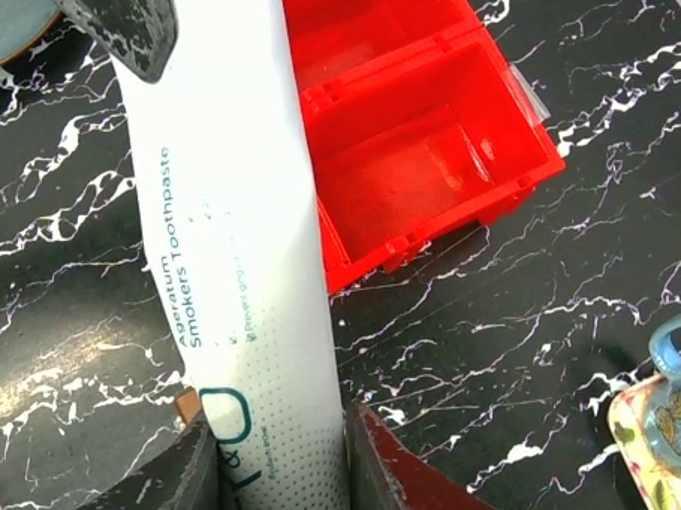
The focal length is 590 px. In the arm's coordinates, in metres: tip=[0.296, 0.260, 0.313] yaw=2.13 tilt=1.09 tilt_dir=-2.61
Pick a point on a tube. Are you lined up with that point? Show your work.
Tube: pixel (219, 142)
Going straight down, the gripper lands at: (292, 419)
Offset right in the picture ≈ -0.014 m
Offset up in the picture ≈ 0.044 m
Picture right, in the arm's axes = (cos(yaw), sin(yaw)) = (cos(2.13), sin(2.13)) = (-0.531, 0.848)
Picture up, in the arm's axes = (-sin(yaw), cos(yaw)) = (-0.848, -0.531)
Move = offset right × picture right + offset up × picture up = -0.014 × (-0.531, 0.848) + 0.044 × (-0.848, -0.531) = (-0.030, -0.035) m
Goal = tip + move = (0.296, 0.260) + (-0.030, -0.035) = (0.266, 0.225) m
Length of the move = √((-0.030)² + (-0.035)²) = 0.046 m
Lined up (within 0.02 m)? 0.046 ≥ 0.02, so no
